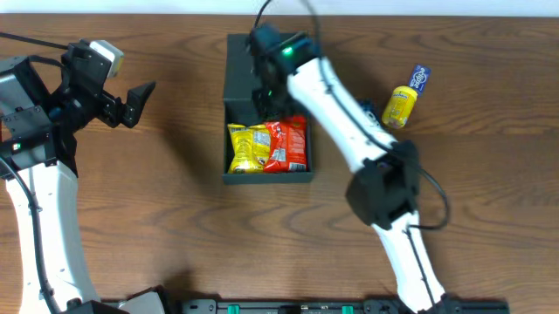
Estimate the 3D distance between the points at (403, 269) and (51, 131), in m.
0.54
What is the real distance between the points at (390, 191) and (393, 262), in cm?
14.7
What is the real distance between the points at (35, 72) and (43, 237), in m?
0.23
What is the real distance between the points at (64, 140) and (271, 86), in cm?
35.1
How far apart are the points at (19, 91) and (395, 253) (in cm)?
56.4
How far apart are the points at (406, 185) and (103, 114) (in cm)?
47.5
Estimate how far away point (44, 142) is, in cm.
47.9
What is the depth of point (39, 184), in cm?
45.3
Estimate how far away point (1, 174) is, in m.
0.46
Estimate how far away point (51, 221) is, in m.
0.43
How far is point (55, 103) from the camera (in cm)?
56.3
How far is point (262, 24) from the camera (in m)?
0.67
